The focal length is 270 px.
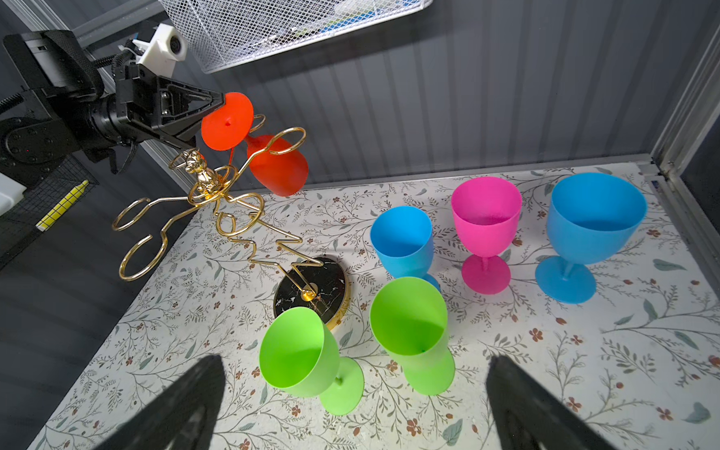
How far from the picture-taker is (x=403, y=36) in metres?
0.472

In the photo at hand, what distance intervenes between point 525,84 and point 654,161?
0.295 metres

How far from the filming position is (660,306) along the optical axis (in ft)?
1.214

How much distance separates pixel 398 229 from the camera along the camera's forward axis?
0.415m

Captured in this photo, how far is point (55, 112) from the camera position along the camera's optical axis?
31.8cm

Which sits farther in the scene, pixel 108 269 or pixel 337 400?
pixel 108 269

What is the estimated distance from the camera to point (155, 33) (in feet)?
1.116

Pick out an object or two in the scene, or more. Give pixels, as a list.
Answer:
- red wine glass [278,168]
- wine glass rack [331,281]

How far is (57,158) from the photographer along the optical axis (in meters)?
0.304

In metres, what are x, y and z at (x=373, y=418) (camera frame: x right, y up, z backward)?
(0.018, -0.255, -0.393)

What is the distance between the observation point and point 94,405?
54.8 centimetres

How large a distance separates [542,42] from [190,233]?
0.938 m

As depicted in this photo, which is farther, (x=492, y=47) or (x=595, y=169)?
(x=595, y=169)

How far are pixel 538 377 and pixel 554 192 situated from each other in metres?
0.225

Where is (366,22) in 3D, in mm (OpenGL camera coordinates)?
(8, 251, -352)

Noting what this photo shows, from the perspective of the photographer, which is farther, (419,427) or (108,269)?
(108,269)

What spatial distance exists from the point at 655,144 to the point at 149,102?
844 mm

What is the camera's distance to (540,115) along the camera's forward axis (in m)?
0.526
